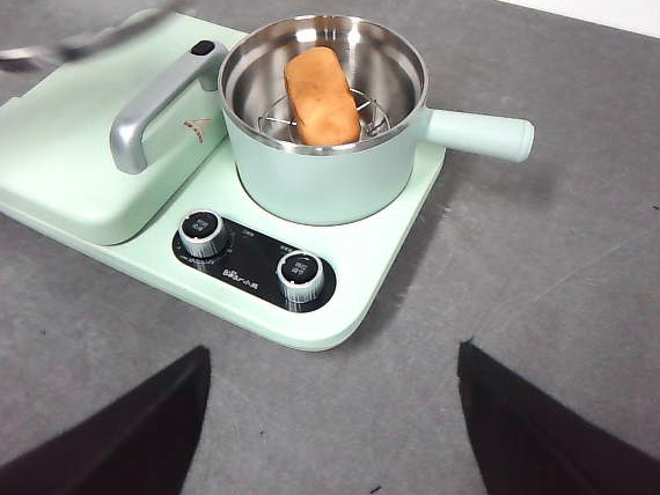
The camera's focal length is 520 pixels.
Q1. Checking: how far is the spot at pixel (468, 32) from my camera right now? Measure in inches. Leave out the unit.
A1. 25.8

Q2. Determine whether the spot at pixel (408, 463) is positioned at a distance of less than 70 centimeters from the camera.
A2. Yep.

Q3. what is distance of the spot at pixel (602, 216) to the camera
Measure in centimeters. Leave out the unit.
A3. 48.5

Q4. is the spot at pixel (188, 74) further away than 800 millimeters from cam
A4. Nope.

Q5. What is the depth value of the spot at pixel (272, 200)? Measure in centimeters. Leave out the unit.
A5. 40.5

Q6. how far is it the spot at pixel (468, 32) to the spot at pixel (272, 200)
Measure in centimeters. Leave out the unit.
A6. 40.6

